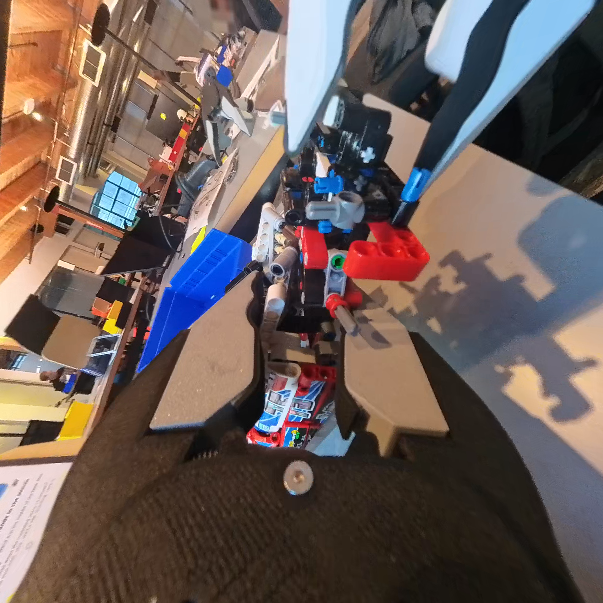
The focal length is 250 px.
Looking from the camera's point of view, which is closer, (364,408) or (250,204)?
(364,408)

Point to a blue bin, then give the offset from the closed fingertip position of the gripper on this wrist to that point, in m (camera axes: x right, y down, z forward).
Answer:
(202,277), offset (-0.224, -0.039, 0.420)

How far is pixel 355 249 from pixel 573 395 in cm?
15.6

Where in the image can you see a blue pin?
[414,182]

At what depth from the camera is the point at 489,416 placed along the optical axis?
6.5 centimetres

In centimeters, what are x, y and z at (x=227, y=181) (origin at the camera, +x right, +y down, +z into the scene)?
(-16.3, -26.7, 56.1)

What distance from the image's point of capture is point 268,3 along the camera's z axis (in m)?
2.437

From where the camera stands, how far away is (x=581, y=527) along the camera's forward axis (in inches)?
4.55

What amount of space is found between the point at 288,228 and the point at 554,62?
69.8cm

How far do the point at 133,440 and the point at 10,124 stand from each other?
7.070m

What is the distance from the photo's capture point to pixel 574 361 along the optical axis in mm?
135

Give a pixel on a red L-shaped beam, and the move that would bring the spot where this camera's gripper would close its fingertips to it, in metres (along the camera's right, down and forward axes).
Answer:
(388, 258), offset (0.023, 0.004, -0.086)

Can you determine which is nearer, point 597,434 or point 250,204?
point 597,434

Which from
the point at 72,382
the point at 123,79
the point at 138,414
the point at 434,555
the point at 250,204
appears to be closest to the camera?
the point at 434,555

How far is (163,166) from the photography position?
3514mm

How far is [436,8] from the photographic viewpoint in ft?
2.244

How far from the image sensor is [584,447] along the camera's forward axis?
12.3 cm

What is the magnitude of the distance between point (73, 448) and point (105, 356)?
1652 mm

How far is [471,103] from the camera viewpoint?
0.082 metres

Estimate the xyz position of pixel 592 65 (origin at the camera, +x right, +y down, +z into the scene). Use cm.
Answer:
(56.0, -45.5, 48.8)
